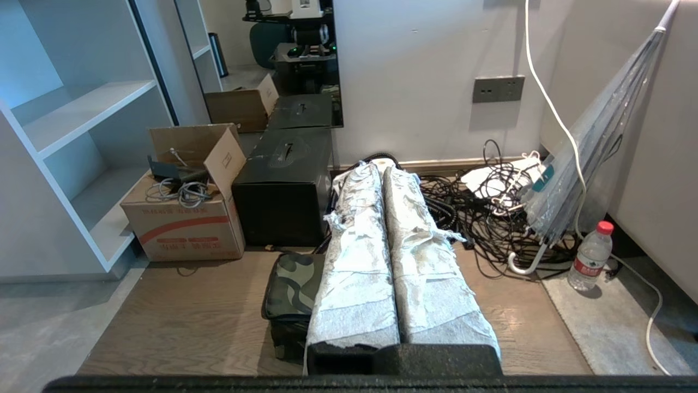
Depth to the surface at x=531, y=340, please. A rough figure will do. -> approx. 841 mm
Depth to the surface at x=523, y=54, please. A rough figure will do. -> approx. 1185 mm
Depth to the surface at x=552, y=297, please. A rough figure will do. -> approx. 932 mm
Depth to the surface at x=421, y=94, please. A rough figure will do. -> approx. 1262 mm
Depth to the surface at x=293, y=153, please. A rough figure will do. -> approx. 1151 mm
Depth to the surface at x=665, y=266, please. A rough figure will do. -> approx. 833 mm
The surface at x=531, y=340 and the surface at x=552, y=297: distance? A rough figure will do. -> approx. 157 mm
